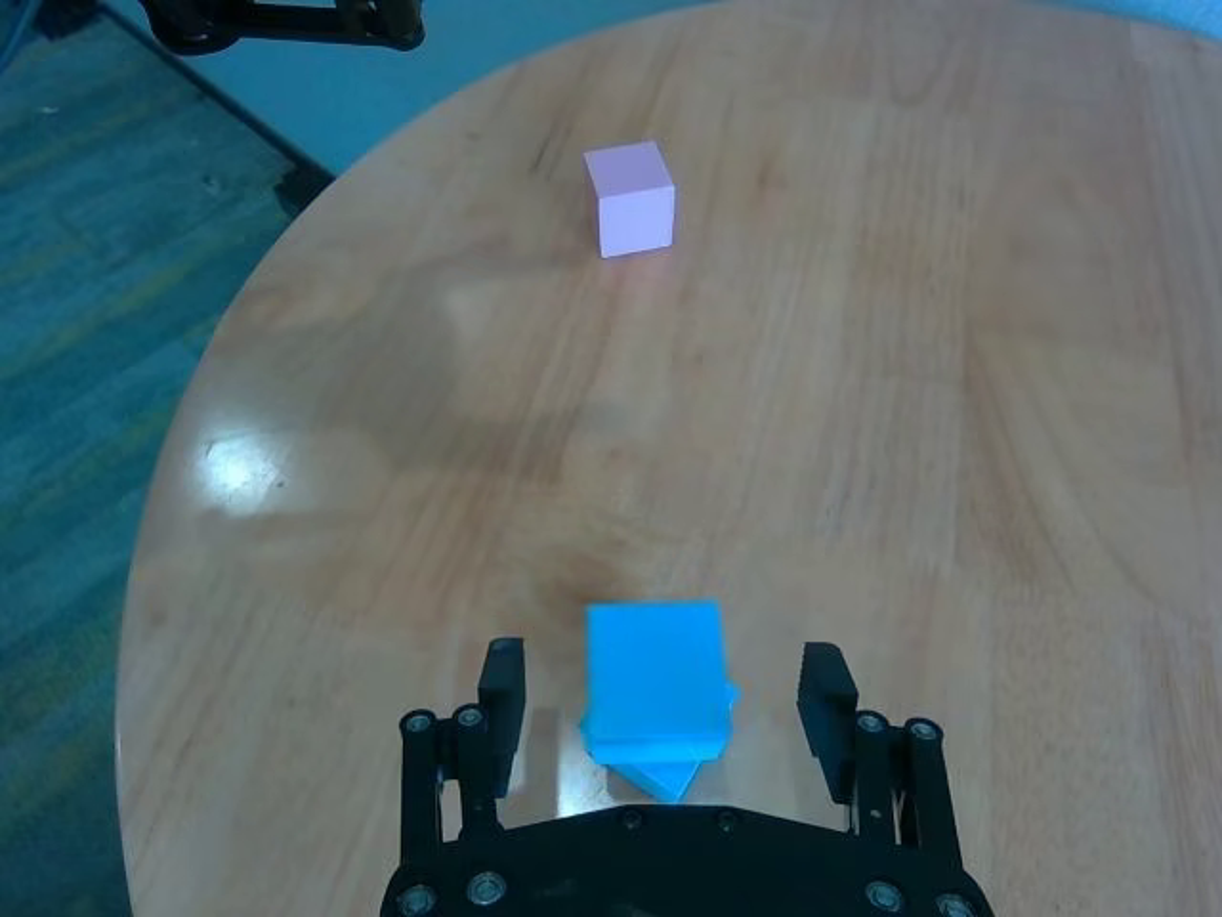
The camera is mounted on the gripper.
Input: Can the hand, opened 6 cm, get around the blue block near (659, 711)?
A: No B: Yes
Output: B
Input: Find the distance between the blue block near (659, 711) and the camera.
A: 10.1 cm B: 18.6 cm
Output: B
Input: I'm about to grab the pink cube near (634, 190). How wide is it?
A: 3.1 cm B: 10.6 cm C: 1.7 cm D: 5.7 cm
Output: A
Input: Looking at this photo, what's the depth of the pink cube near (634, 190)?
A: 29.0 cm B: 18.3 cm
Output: A
